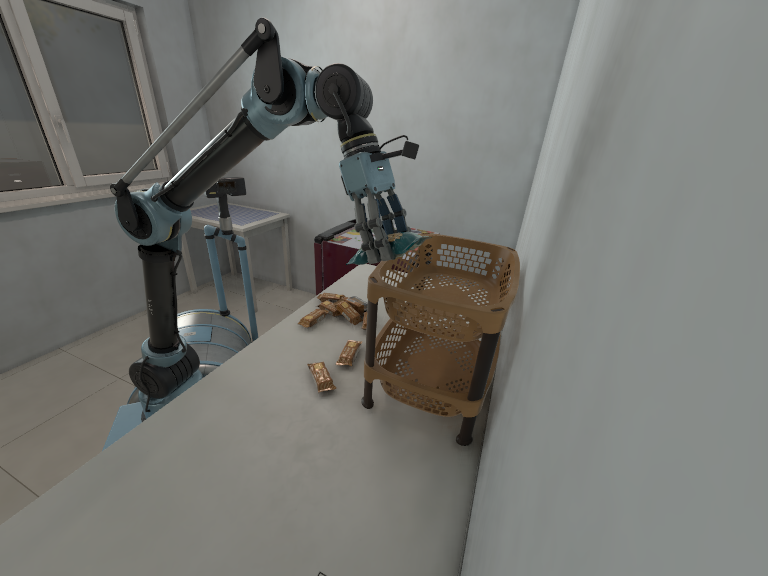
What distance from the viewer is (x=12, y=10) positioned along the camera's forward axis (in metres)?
1.749

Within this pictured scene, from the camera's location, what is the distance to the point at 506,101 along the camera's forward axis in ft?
6.329

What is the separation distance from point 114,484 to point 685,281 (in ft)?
2.768

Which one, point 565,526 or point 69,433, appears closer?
point 565,526

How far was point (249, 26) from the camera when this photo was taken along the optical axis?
2.366 m

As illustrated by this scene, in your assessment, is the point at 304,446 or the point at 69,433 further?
the point at 69,433

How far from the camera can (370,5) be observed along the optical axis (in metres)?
2.011

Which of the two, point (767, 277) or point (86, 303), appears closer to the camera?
point (767, 277)

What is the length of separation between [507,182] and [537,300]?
6.363 feet

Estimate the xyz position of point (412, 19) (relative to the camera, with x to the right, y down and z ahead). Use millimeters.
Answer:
(174, -1635, 1953)

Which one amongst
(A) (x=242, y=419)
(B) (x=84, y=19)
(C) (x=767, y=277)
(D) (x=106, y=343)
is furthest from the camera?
(B) (x=84, y=19)

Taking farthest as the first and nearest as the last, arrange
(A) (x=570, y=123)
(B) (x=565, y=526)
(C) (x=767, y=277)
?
(A) (x=570, y=123) → (B) (x=565, y=526) → (C) (x=767, y=277)

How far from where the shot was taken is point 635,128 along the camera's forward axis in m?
0.174

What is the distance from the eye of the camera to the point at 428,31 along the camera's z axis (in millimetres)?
1945

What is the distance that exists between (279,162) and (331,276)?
1.507 m

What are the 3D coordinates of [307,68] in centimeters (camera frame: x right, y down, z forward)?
(-12.2, -35.0, 51.2)

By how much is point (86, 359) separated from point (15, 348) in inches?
14.46

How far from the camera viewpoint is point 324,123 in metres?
2.432

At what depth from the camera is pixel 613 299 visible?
0.473ft

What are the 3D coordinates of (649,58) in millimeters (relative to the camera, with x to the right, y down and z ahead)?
(149, -129, 180)

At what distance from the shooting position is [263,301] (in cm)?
297.2

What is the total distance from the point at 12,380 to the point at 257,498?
2452 mm

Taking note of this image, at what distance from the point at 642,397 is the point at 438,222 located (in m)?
2.367
